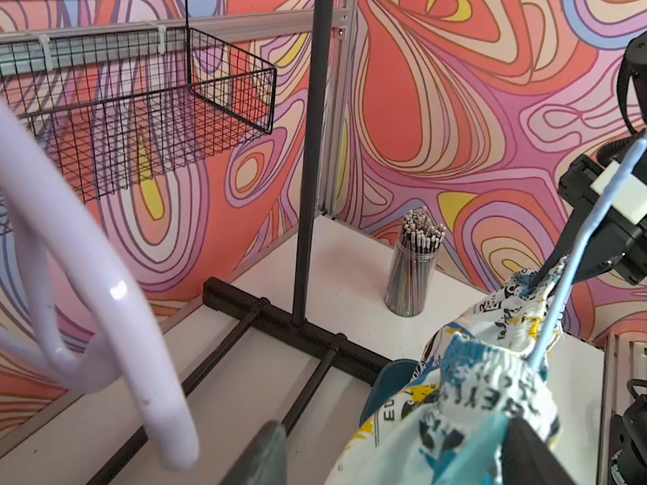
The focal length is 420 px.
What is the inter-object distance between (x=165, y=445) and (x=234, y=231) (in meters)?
0.799

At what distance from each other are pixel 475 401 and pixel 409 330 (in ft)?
2.421

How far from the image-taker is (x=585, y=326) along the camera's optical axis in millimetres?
858

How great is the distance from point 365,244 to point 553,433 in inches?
35.65

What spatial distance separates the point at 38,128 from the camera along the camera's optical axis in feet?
1.765

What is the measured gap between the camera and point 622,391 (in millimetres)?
723

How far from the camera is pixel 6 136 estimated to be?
88 millimetres

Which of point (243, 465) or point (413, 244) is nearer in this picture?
point (243, 465)

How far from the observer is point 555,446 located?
64.8 cm

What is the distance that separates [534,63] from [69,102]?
0.706 meters

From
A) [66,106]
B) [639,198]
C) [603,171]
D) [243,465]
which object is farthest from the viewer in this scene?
[66,106]

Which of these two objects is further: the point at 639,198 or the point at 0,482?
the point at 0,482

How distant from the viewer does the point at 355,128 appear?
988 millimetres

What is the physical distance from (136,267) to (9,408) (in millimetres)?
218

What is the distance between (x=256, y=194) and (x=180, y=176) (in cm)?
19.6

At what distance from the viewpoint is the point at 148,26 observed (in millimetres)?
551

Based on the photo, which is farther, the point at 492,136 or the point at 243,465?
the point at 492,136

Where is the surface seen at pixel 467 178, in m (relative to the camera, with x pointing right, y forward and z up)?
(0.314, 0.870, 0.130)

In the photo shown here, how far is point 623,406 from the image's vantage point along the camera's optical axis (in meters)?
0.700

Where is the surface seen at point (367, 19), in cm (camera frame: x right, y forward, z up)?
(9.7, 85.4, 43.9)

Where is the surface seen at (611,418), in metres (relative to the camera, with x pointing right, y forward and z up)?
(0.485, 0.662, -0.278)

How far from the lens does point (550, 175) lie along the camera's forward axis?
0.761 metres

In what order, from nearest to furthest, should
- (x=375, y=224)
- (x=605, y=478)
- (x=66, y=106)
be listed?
(x=66, y=106) → (x=605, y=478) → (x=375, y=224)
